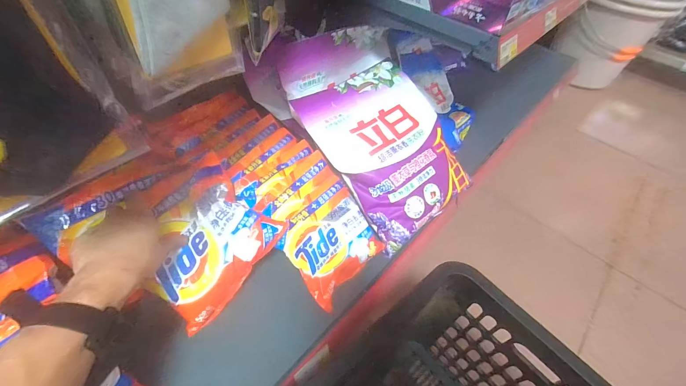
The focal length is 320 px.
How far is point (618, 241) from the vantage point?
2.503ft

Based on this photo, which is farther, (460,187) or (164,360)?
(460,187)

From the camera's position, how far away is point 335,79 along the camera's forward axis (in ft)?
1.954

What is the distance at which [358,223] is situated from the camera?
503 millimetres

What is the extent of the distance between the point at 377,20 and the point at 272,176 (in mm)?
333

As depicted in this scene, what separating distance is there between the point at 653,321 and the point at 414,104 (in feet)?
2.328

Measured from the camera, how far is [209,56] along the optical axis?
1.018 ft

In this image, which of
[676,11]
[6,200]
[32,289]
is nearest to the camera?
[6,200]

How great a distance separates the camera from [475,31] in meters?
0.461

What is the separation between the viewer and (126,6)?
0.765 ft

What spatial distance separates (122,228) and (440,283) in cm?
39.8

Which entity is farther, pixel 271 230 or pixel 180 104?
pixel 180 104

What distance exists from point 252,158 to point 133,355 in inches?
12.25

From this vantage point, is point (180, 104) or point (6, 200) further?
point (180, 104)

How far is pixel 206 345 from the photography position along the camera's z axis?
1.475 ft

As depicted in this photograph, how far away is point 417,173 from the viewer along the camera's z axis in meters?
0.538

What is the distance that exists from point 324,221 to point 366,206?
0.286ft

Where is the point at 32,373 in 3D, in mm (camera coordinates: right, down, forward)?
(-213, 124, 218)

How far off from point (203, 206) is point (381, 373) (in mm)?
401

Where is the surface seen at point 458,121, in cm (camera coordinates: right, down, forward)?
(25.8, -16.0, 71.1)

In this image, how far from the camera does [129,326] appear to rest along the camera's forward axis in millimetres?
402

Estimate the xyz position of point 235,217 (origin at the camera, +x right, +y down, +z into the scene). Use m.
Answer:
(-0.154, 0.036, 0.457)

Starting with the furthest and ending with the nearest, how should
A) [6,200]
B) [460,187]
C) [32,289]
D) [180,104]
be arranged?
[460,187]
[180,104]
[32,289]
[6,200]
